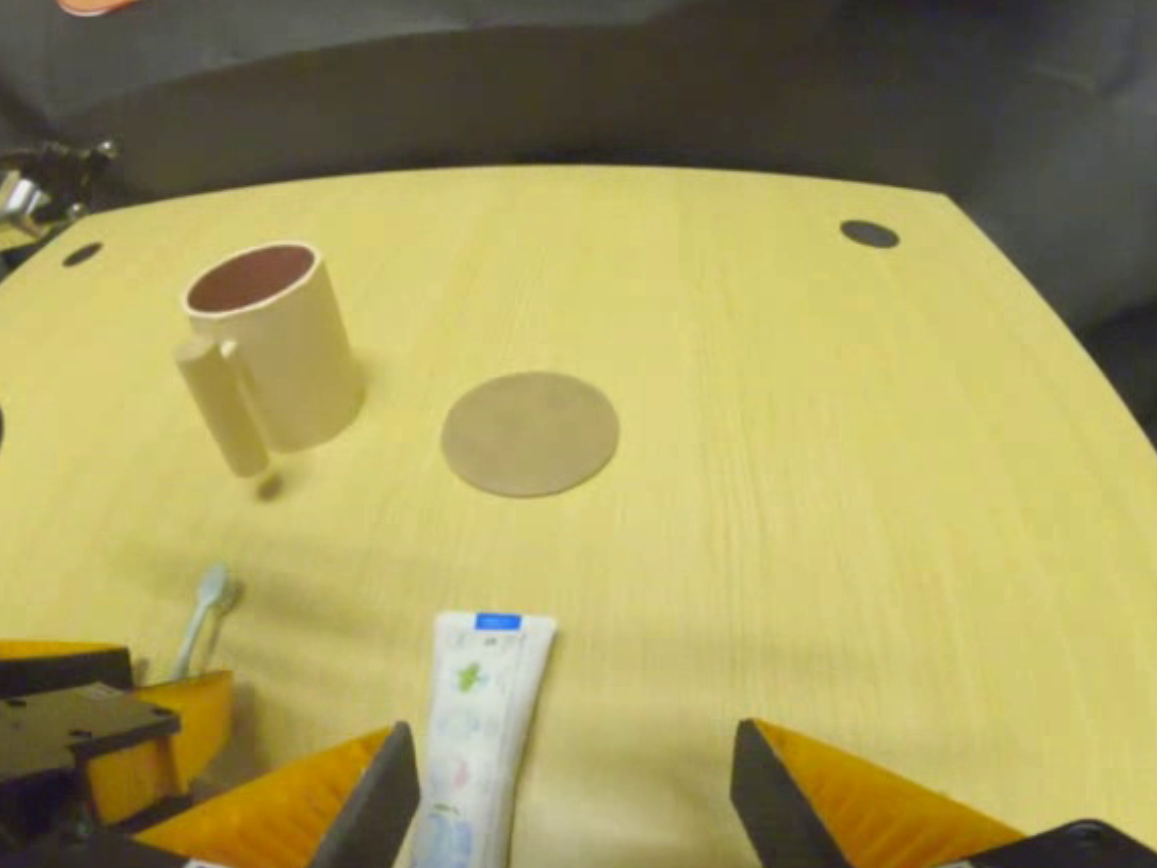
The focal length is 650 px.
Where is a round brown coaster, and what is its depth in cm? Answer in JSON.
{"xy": [530, 422], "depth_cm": 33.7}
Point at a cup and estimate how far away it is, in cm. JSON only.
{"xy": [267, 357], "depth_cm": 28.5}
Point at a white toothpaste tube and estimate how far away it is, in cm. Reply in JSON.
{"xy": [493, 646], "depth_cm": 22.6}
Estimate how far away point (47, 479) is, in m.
0.313
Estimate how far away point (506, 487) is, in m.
0.302
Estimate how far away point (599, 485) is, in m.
0.302
